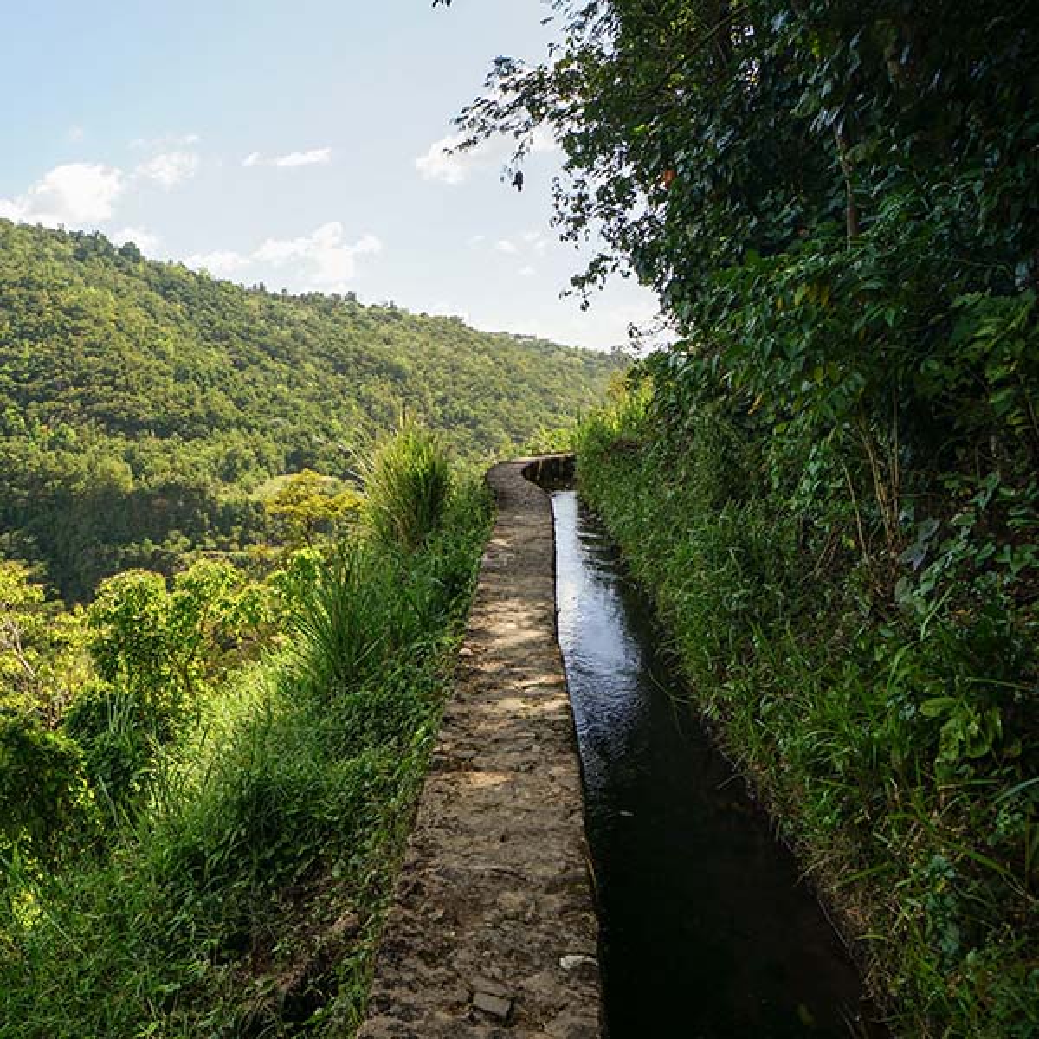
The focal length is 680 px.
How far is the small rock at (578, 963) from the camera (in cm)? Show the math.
Edge pixels: (558, 965), (597, 959)
Actual size ≈ 9.5 cm
Size in pixels = √((597 − 558)² + (965 − 959)²) = 39 px
Depth = focal length × actual size ÷ size in pixels = 680 × 9.5 ÷ 39 = 165.6 cm
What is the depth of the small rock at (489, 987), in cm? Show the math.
Edge pixels: (471, 983), (511, 992)
Actual size ≈ 9.7 cm
Size in pixels = √((511 − 471)² + (992 − 983)²) = 41 px
Depth = focal length × actual size ÷ size in pixels = 680 × 9.7 ÷ 41 = 160.9 cm
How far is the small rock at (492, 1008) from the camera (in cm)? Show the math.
Edge pixels: (472, 1000), (511, 1012)
Actual size ≈ 9.3 cm
Size in pixels = √((511 − 472)² + (1012 − 1000)²) = 41 px
Depth = focal length × actual size ÷ size in pixels = 680 × 9.3 ÷ 41 = 154.2 cm
